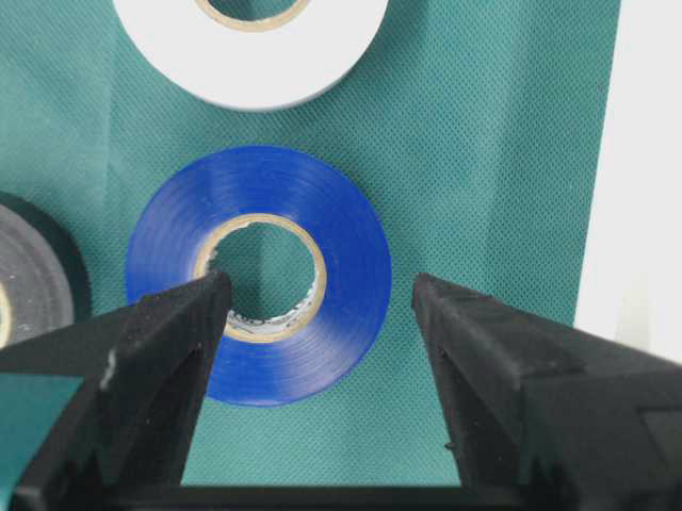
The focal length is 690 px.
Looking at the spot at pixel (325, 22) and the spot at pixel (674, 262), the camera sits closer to the spot at pixel (325, 22).
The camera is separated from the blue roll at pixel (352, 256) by 19.8 cm.
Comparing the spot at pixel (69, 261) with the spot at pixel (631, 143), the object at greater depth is the spot at pixel (69, 261).
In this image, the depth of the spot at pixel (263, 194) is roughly 19.4 cm.
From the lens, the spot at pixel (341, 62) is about 19.1 cm away.
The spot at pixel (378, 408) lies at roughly 22.2 cm from the camera.
